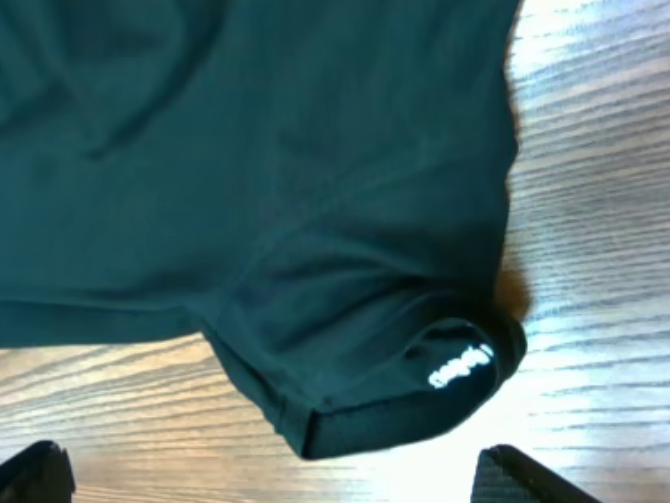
- Dragging the fabric near <127, 141> to the right in the image: toward the centre or away from the centre?
- toward the centre
- Is the horizontal gap from the fabric near <127, 141> to the right edge bigger than half the image width?
- yes
